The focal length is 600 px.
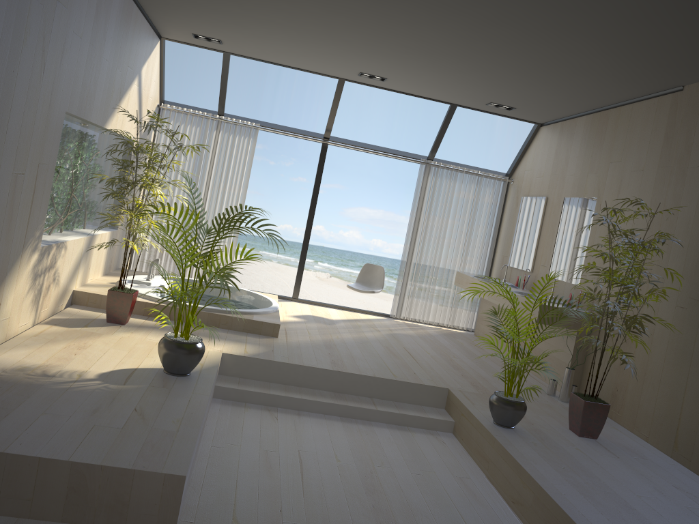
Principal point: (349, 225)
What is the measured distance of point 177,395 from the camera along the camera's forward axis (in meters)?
3.54

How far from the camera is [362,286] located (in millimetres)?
7413

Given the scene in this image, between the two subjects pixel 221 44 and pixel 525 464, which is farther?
pixel 221 44

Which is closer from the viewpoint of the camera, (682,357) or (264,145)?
(682,357)

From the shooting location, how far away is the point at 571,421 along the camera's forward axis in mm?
4386

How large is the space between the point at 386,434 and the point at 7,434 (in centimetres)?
249

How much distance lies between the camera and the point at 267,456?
357cm

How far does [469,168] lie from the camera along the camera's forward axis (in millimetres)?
7927

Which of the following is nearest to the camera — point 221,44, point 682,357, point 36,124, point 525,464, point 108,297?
point 525,464

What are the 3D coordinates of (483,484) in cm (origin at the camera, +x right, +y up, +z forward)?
(84, -162, 379)

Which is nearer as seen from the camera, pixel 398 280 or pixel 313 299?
pixel 398 280

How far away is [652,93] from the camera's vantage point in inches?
205

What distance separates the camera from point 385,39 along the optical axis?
16.9 ft

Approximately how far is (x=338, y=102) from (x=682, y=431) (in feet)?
16.0

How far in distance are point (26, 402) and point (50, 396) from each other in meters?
0.14

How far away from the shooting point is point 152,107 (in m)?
6.98

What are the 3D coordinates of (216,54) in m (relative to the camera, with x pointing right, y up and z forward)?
(-3.72, 4.81, 16.93)

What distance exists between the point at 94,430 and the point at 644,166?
4617 mm

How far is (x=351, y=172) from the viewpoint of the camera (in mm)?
18009

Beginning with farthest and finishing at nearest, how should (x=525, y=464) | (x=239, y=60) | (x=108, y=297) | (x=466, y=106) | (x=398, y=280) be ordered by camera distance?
(x=239, y=60), (x=398, y=280), (x=466, y=106), (x=108, y=297), (x=525, y=464)

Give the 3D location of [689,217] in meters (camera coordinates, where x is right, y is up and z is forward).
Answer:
(2.52, 0.06, 4.48)

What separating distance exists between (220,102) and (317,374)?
3933mm

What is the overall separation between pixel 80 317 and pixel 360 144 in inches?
160
